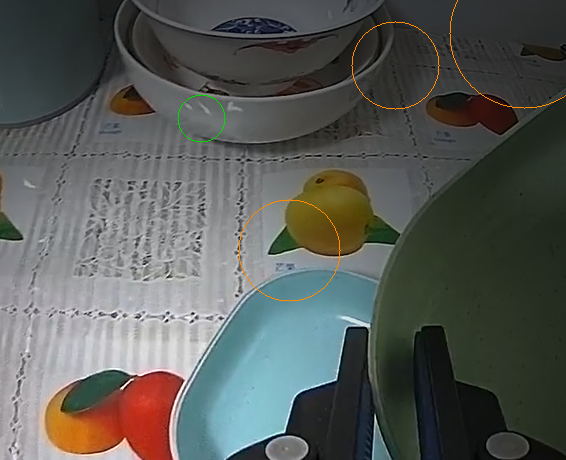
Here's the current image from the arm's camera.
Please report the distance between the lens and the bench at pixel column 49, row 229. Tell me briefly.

It's 318 millimeters away.

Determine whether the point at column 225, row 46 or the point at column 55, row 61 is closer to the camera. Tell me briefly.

The point at column 225, row 46, I think.

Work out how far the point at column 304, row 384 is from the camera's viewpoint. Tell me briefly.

Its depth is about 266 millimeters.

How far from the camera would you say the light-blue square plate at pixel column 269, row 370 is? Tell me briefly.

268 millimeters, roughly.

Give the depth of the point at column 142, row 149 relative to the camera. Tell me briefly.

Estimated at 362 millimeters.

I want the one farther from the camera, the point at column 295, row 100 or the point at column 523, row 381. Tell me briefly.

It would be the point at column 295, row 100.

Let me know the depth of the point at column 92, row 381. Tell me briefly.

Around 266 millimeters.

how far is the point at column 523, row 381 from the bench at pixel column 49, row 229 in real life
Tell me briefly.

287 millimeters or so.

